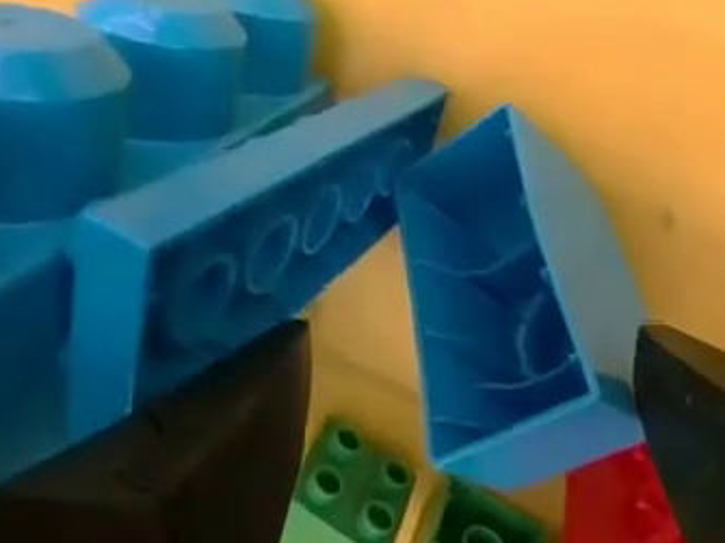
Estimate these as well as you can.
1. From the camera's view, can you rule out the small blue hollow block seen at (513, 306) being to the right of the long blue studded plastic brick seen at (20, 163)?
No
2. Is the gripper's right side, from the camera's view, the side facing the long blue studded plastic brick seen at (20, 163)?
No
